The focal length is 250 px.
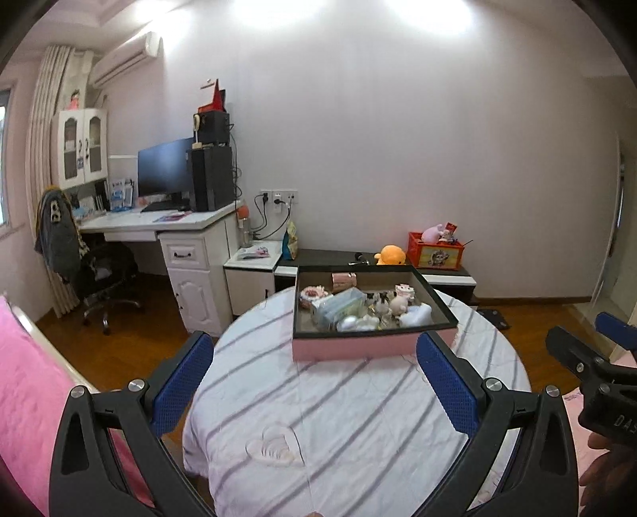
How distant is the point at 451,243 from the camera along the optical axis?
137.2cm

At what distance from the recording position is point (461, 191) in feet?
4.481

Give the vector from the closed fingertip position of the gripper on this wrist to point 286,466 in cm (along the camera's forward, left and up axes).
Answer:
(7.2, 2.9, -19.5)

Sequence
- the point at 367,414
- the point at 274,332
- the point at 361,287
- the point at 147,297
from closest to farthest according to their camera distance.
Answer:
the point at 367,414, the point at 274,332, the point at 361,287, the point at 147,297

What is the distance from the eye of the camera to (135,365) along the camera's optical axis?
1.069 m

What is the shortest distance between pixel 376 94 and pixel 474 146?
2.386 feet

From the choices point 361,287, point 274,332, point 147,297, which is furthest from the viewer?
point 147,297

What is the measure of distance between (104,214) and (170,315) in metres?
1.118

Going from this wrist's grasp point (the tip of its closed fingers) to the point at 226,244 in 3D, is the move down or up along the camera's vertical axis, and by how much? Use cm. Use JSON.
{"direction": "up", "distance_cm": 13.6}

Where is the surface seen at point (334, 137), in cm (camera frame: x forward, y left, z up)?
(134.7, -13.2, 75.4)

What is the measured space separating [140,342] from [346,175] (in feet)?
5.619

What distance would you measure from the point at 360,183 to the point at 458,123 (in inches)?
31.58

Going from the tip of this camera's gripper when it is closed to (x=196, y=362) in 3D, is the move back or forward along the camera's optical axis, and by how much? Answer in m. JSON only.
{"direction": "back", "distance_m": 0.043}

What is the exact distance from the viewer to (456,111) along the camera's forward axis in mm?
1156

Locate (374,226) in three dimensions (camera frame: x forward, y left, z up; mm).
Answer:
(1537, -394, 228)

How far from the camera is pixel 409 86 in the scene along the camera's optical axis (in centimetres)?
114.7

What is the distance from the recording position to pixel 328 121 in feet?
4.298

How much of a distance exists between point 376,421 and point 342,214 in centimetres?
137.2

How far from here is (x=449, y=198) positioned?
4.577ft

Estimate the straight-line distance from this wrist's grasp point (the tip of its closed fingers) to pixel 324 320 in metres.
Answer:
0.292

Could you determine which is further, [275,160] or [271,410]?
[275,160]

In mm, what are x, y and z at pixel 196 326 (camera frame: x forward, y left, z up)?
(1374, 730, -406)

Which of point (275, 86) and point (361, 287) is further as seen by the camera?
point (275, 86)

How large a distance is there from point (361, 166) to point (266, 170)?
593mm

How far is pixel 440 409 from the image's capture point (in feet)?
0.864

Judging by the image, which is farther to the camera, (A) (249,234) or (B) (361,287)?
(A) (249,234)

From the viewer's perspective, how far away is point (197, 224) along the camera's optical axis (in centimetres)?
108.7
